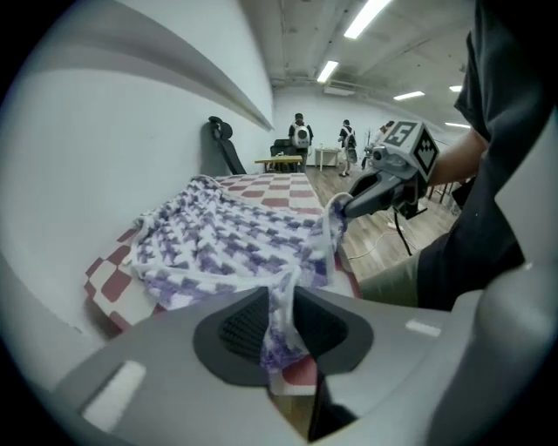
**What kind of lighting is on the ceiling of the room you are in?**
Bright white strip lights

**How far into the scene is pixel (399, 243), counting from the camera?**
3.8 feet.

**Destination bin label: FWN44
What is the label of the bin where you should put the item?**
The item should go in the bin labelled FWN44.

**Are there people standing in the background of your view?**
Yes, there are

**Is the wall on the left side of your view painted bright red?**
No, the wall on the left is white.

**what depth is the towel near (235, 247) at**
0.7 feet.

